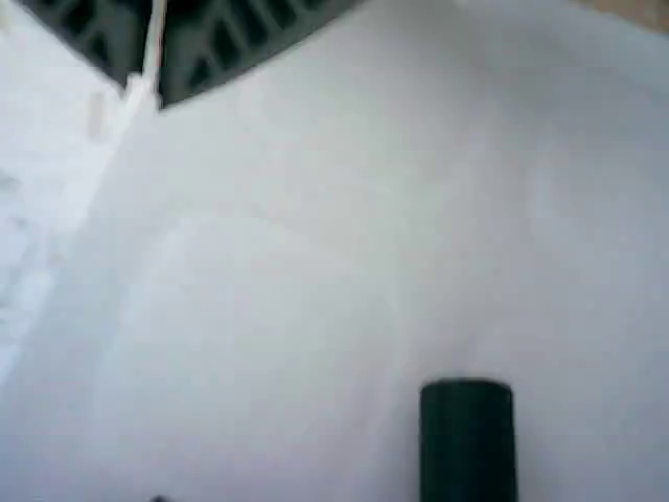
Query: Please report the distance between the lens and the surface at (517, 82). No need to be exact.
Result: It's roughly 20 centimeters from the lens.
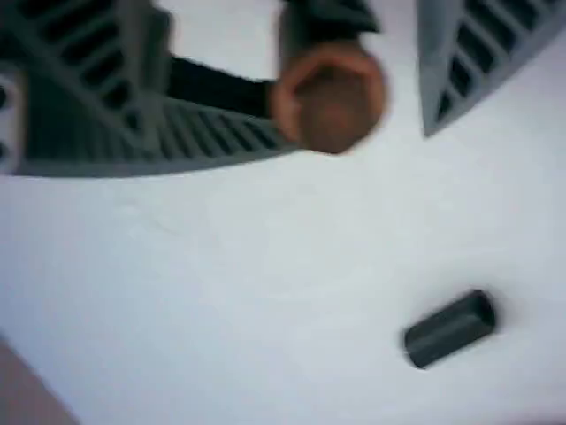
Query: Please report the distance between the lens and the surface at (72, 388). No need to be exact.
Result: It's roughly 21 centimeters from the lens.
